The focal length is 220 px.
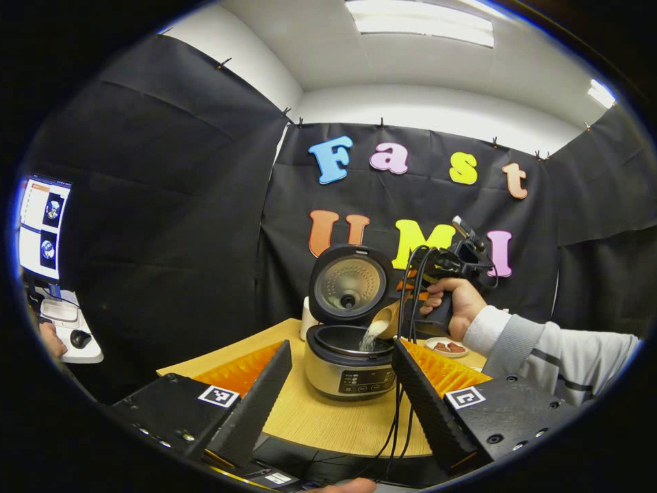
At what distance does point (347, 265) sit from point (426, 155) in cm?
104.5

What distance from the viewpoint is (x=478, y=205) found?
1044mm

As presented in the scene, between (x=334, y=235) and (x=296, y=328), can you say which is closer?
(x=296, y=328)

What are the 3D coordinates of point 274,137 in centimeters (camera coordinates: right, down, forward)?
(-33.9, -73.1, 111.7)

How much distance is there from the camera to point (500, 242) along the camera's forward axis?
3.191 ft

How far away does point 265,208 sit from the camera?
1156 mm

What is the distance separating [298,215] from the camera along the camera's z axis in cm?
117.0

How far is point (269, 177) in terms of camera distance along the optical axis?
118.0cm

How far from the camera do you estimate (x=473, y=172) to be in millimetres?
1057

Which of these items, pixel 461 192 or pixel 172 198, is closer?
pixel 172 198

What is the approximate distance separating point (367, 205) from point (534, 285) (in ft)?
3.876

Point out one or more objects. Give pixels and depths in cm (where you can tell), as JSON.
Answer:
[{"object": "spoon", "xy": [385, 320]}, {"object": "grey sleeve", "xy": [551, 349]}, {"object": "rice cooker", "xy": [345, 359], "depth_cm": 36.2}, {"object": "wooden table", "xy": [325, 424]}]

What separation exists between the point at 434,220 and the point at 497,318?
103.3cm

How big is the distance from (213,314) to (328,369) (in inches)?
30.79

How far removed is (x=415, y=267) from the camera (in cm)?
32.3

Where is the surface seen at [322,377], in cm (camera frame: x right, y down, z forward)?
(-1.9, 29.4, 36.0)

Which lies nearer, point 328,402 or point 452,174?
point 328,402

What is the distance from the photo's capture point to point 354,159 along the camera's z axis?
46.96 inches
